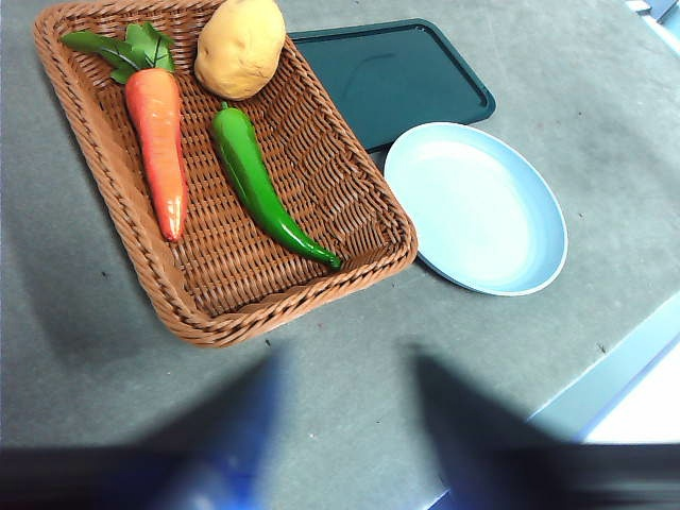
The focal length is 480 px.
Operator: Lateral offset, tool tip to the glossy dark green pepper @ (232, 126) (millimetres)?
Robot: 92 millimetres to the left
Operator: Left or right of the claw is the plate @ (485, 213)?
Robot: right
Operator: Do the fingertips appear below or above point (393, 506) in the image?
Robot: above
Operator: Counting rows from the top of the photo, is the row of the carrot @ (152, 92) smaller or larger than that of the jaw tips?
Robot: smaller
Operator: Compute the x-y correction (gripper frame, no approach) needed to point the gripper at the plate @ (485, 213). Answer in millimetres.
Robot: 140 millimetres to the right, 60 millimetres down
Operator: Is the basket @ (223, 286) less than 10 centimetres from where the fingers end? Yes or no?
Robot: no
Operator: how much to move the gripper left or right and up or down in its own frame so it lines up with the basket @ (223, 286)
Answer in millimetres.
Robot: 91 millimetres to the left, 72 millimetres down
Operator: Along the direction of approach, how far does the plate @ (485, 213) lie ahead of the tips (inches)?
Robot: ~14.3 inches
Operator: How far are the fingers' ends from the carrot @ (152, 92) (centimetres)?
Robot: ~31.5 centimetres
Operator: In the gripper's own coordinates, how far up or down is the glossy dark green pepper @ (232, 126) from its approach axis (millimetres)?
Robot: 33 millimetres up
